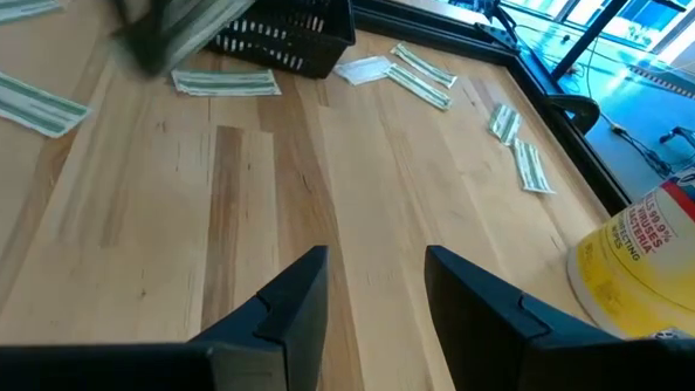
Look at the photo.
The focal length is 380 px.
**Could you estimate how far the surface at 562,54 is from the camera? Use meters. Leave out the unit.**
3.34

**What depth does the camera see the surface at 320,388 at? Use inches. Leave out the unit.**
8

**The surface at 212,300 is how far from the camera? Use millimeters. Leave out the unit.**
212

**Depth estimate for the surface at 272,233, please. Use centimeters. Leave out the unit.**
25

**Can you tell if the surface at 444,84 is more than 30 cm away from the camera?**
Yes.

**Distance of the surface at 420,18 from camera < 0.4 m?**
No.

